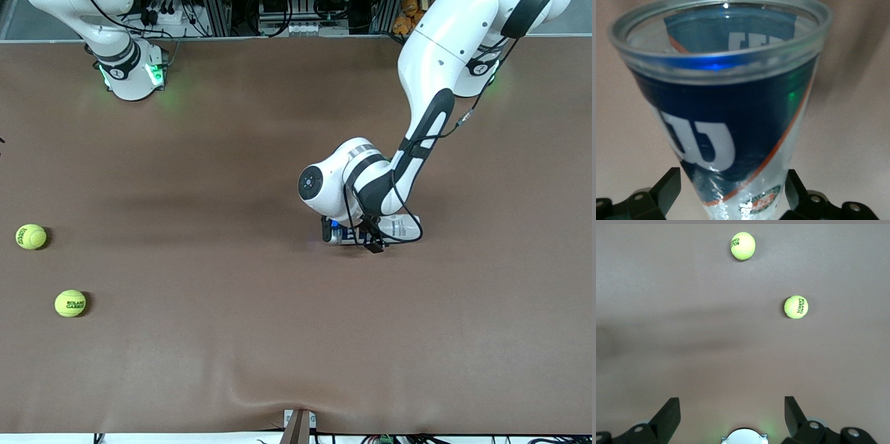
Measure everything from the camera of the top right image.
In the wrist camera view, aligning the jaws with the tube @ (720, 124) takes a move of zero centimetres left and six centimetres up.
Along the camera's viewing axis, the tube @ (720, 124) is ten centimetres out.
